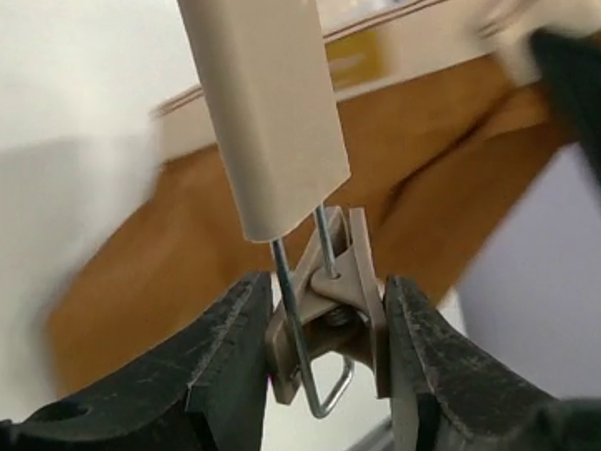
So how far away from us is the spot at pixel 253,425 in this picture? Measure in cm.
Around 11.0 cm.

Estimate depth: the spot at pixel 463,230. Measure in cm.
It's about 30.5 cm away.

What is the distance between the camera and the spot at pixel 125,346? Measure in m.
Looks like 0.355 m.

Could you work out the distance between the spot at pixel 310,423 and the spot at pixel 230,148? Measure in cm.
~45.8 cm

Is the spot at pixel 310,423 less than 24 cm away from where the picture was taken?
Nope

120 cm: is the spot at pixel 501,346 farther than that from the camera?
Nope

